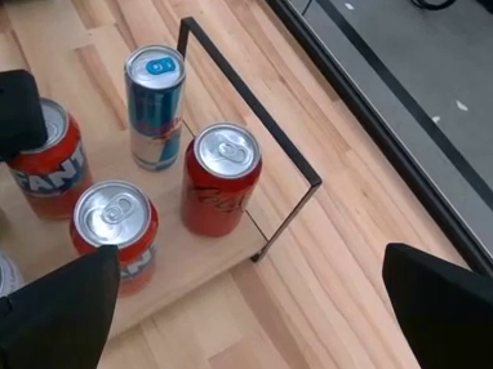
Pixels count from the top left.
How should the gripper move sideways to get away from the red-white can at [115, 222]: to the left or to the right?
right
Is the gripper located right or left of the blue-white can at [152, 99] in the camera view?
right
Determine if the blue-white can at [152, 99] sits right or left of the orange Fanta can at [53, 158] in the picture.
right
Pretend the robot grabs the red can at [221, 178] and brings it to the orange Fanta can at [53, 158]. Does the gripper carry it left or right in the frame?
left
